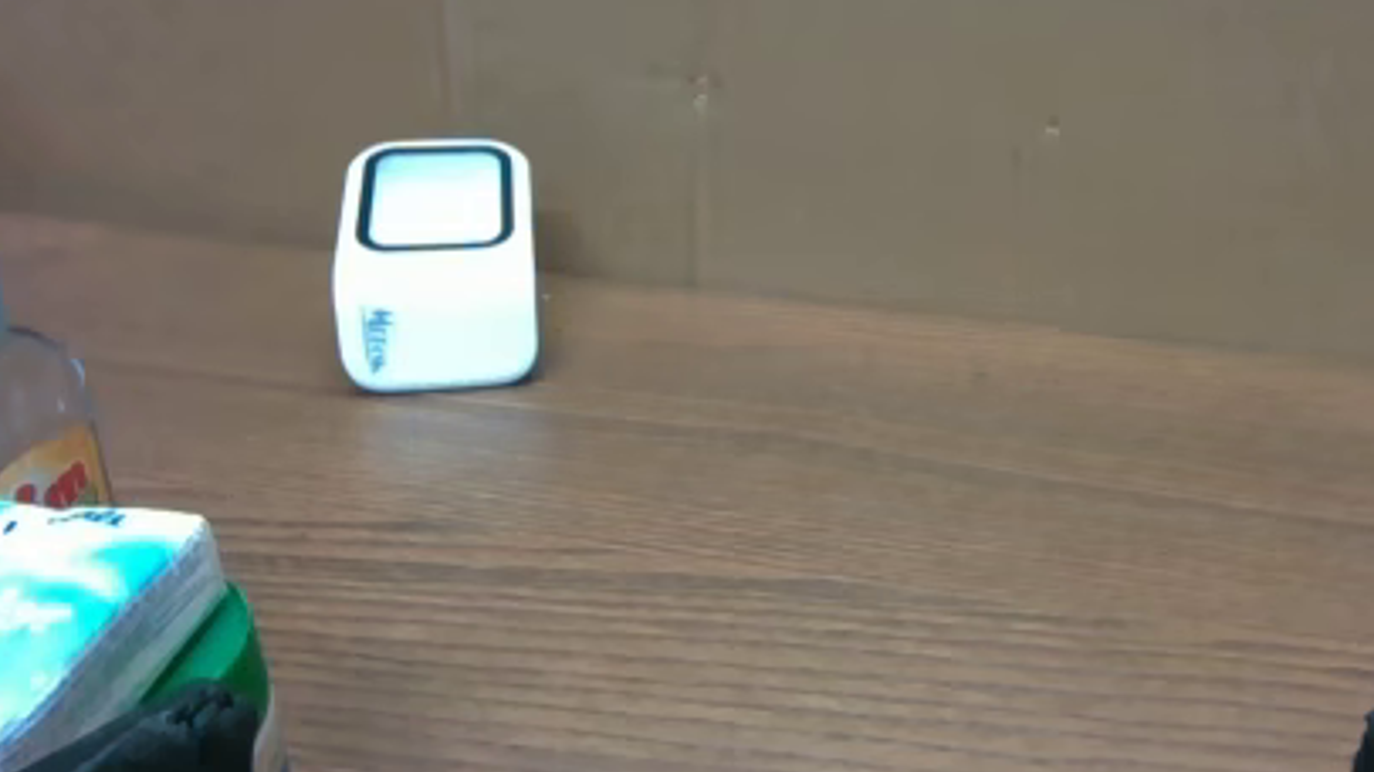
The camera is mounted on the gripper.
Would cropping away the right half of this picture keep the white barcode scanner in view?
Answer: Yes.
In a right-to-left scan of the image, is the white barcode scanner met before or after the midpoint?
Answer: After.
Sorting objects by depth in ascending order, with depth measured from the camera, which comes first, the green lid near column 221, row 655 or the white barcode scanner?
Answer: The green lid.
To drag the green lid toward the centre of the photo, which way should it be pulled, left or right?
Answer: Right.
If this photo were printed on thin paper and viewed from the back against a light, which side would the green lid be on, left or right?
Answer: Right.
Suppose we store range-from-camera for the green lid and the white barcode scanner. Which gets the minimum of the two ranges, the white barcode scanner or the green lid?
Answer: The green lid.
